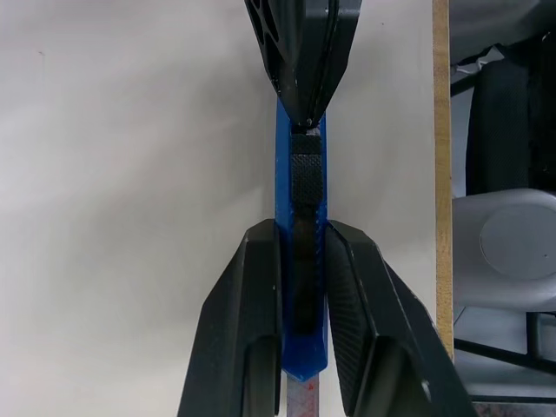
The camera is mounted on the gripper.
Query: does the camera sit more than 3 inches from the slim blue cutter located at (300, 261)
Result: Yes.
Query: Which object lies further away from the lens, the spot at pixel (115, 288) or the spot at pixel (363, 245)?
Result: When the spot at pixel (115, 288) and the spot at pixel (363, 245) are compared by camera distance, the farther is the spot at pixel (115, 288).
Query: How far is the spot at pixel (294, 105) from where the picture was taken?
Result: Relative to the camera, the spot at pixel (294, 105) sits at a depth of 3.6 inches.
Query: What distance separates the spot at pixel (215, 81) from the camera?
Result: The distance between the camera and the spot at pixel (215, 81) comes out to 4.6 inches.
Query: What's the distance from my viewpoint to the spot at pixel (117, 264)?
Result: The spot at pixel (117, 264) is at a depth of 4.1 inches.
